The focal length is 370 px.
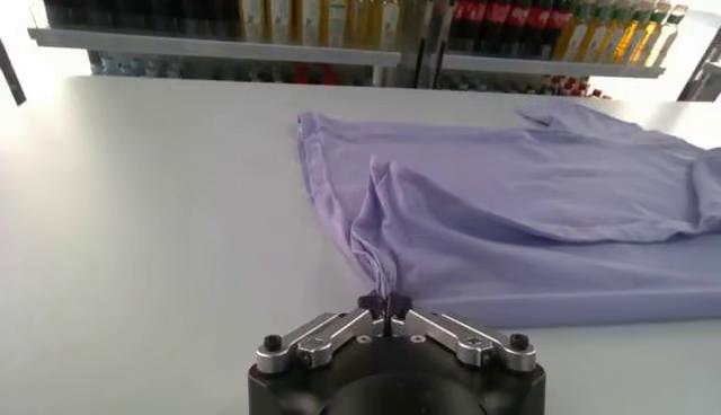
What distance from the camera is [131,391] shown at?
0.17m

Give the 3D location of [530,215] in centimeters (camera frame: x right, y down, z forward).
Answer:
(14.0, 0.4, 31.1)

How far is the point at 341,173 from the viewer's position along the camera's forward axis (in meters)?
0.33

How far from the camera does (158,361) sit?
0.18m

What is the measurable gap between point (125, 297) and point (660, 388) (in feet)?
1.00

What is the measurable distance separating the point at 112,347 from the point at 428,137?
1.102ft

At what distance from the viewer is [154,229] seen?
24.8 cm

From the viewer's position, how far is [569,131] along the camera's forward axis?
0.46 m

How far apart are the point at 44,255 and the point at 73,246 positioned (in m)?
0.01

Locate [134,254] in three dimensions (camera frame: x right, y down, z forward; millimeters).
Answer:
(-142, 27, 227)

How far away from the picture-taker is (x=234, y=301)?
0.21 metres

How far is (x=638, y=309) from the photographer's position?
0.26 meters

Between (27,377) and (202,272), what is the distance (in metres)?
0.09

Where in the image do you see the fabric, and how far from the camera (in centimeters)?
(507,213), 30.7 centimeters

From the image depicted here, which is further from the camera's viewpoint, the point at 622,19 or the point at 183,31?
the point at 622,19

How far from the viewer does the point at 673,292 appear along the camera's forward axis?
26.1cm

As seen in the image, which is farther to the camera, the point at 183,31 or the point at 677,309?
the point at 183,31

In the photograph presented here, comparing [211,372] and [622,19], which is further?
[622,19]
